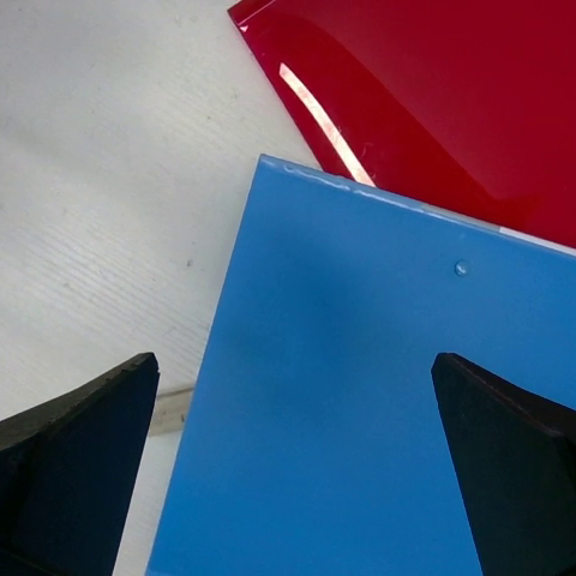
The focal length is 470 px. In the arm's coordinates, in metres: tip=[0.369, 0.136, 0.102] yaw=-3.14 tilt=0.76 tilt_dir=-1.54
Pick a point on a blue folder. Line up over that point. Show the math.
Blue folder: at (313, 468)
Going straight down, the gripper lands at: (299, 322)
Offset right in the image ~ 0.007 m
Offset up in the image ~ -0.081 m
Image right, in the arm's axes = (cos(yaw), sin(yaw)) = (cos(-3.14), sin(-3.14)) = (-1.000, -0.002)
Image up, in the arm's axes = (-sin(yaw), cos(yaw)) = (0.002, -1.000)
Move = offset right * image right + offset up * image up = 0.007 * (-1.000, -0.002) + (-0.081) * (0.002, -1.000) = (-0.007, 0.081) m
Target = tip + move = (0.369, 0.136) + (-0.007, 0.081) = (0.362, 0.217) m
Length of the move = sqrt((-0.007)**2 + 0.081**2) = 0.081 m
Already lined up (within 0.02 m)? 0.081 >= 0.02, so no
